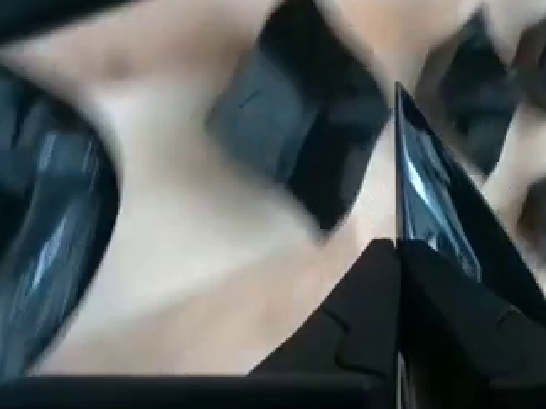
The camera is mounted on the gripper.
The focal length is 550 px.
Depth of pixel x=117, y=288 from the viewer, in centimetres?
22.3 centimetres

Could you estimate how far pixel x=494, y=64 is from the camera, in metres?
0.351 metres

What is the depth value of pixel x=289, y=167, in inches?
9.8 inches

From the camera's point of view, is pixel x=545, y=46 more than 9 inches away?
yes

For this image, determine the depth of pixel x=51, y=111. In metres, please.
0.181 metres

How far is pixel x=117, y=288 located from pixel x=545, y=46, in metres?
0.390 metres

